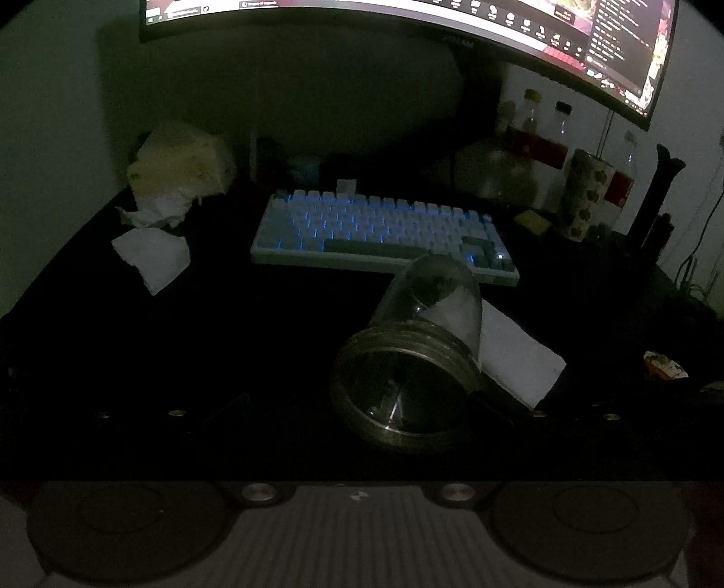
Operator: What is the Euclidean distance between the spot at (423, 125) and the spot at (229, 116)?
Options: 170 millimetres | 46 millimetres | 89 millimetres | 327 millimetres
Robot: 327 millimetres
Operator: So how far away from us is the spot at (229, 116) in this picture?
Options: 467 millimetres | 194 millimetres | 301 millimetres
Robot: 467 millimetres
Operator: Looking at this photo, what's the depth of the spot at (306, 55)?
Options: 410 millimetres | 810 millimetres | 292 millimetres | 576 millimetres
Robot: 410 millimetres
